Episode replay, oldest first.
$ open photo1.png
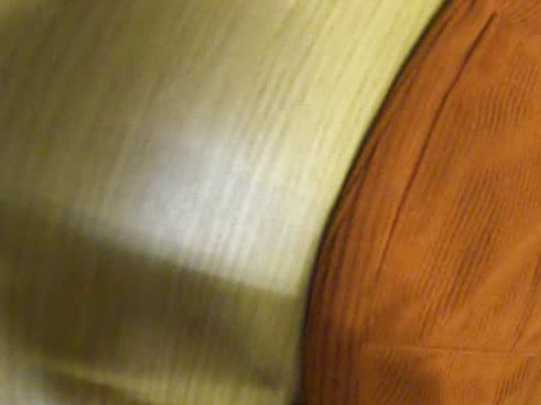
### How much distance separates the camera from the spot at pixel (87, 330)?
Roughly 11.3 centimetres.

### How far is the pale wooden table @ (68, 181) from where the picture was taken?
10.5 centimetres, roughly.

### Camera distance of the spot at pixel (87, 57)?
I'd estimate 10.0 centimetres.

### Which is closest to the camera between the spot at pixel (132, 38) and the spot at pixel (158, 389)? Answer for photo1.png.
The spot at pixel (132, 38) is nearer the lens.

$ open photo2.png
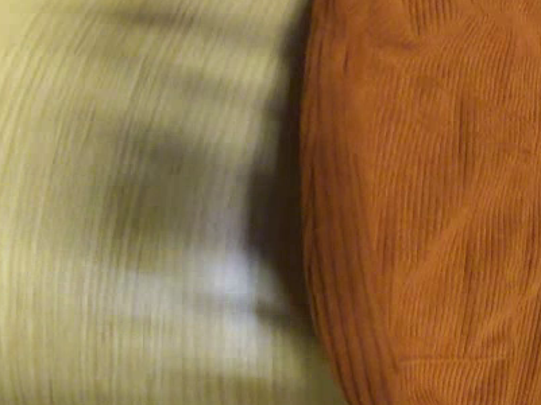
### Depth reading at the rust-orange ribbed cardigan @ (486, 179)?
The rust-orange ribbed cardigan @ (486, 179) sits about 18.7 centimetres away.

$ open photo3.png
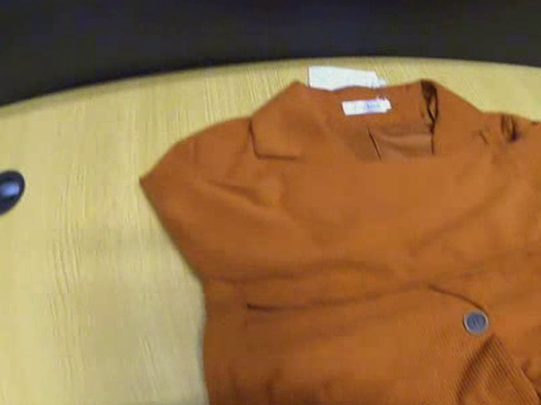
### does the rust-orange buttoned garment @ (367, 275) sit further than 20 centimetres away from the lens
yes

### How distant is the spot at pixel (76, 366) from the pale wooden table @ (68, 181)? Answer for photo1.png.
About 5.9 centimetres apart.

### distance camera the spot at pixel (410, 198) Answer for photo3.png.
It's 37.0 centimetres away.

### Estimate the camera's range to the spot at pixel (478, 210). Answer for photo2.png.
18.3 centimetres, roughly.

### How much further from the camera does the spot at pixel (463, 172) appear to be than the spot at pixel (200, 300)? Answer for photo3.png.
Close to 6.3 centimetres.

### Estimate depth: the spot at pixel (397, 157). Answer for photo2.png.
Close to 18.0 centimetres.

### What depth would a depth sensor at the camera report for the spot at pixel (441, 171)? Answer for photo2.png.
18.2 centimetres from the camera.

